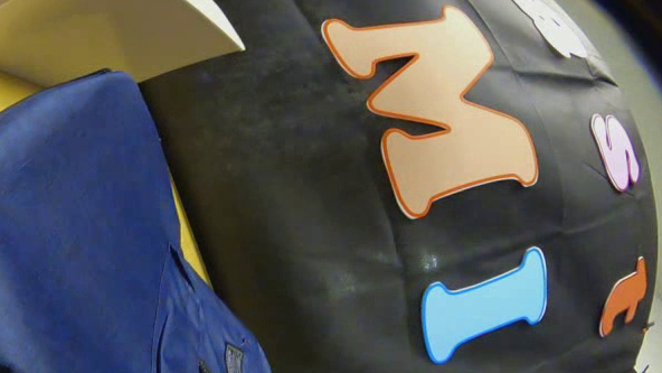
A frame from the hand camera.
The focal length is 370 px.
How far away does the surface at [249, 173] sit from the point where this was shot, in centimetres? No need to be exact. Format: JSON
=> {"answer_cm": 55}
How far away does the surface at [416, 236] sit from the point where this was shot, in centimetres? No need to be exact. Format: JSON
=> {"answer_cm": 58}
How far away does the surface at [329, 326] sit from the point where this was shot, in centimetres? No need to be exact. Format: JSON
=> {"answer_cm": 56}
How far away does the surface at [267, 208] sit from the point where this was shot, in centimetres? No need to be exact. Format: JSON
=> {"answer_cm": 55}
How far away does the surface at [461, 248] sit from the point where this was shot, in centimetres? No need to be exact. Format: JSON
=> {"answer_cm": 59}
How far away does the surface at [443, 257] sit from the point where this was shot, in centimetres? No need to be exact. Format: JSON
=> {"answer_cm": 59}
